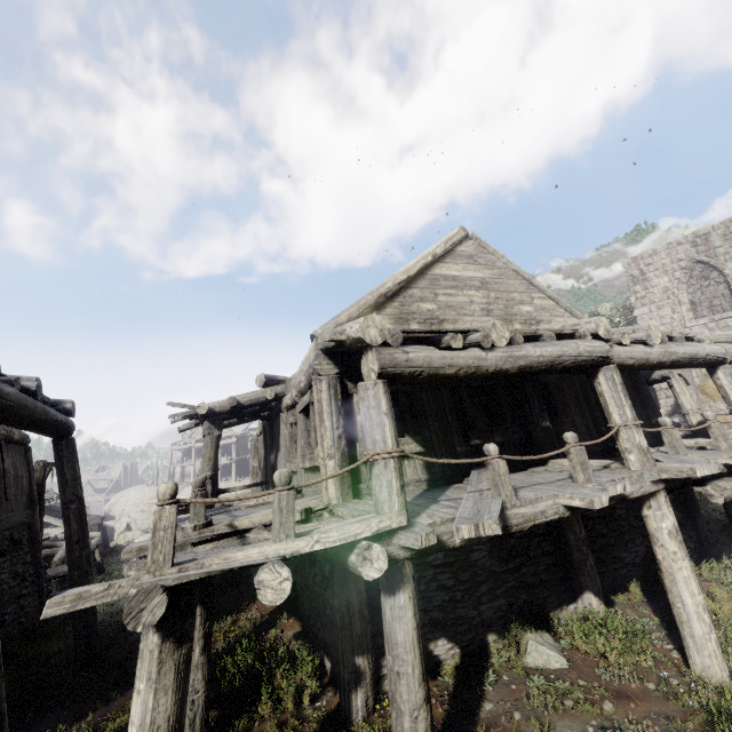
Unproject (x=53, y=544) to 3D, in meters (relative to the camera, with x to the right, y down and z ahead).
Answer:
(-19.00, 10.87, 22.23)

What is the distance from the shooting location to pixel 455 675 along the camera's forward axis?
575 cm

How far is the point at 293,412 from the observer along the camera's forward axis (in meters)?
10.0

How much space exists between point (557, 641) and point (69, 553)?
396 inches

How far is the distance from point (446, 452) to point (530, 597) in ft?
10.1

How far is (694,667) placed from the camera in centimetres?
526

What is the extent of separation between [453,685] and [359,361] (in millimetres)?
5473

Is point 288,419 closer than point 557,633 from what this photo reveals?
No

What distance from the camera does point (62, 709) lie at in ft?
19.6

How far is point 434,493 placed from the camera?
20.2 feet

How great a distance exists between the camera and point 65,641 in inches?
398

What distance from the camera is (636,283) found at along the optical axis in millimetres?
20000

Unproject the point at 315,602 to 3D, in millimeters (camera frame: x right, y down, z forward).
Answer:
(-988, 4583, 7102)

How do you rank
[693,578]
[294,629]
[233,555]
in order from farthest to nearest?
[294,629] → [693,578] → [233,555]

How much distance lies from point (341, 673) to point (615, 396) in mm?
6196

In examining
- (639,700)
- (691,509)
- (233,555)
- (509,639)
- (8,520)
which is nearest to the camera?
(233,555)

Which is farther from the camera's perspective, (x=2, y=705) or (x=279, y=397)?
(x=279, y=397)

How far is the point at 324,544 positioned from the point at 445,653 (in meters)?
4.20

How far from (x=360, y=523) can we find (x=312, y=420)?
3417 millimetres

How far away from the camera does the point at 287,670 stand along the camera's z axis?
240 inches

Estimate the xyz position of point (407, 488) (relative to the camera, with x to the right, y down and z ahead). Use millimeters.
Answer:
(762, 2245, 6684)

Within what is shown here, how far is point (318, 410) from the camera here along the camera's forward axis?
257 inches
